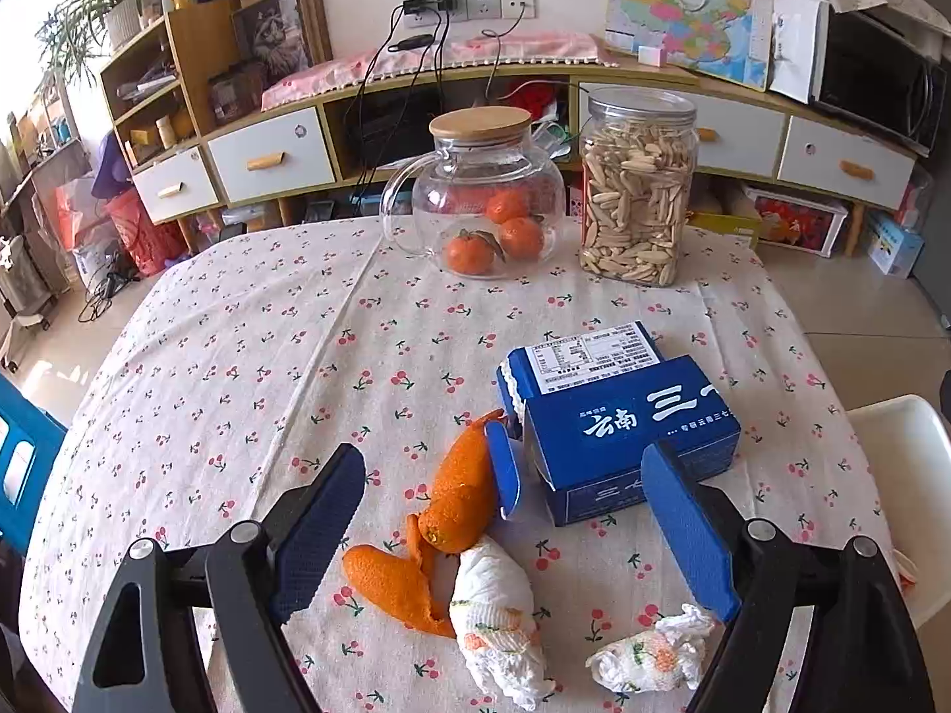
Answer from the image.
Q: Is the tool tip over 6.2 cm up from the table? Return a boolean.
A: true
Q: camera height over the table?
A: 21.3 cm
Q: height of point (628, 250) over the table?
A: 2.8 cm
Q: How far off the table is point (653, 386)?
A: 3.9 cm
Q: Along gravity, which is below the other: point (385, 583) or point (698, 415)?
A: point (385, 583)
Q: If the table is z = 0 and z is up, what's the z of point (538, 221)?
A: 3.9 cm
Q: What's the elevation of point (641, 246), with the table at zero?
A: 3.2 cm
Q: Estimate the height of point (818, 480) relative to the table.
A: 0.0 cm
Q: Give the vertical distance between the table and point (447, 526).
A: 2.3 cm
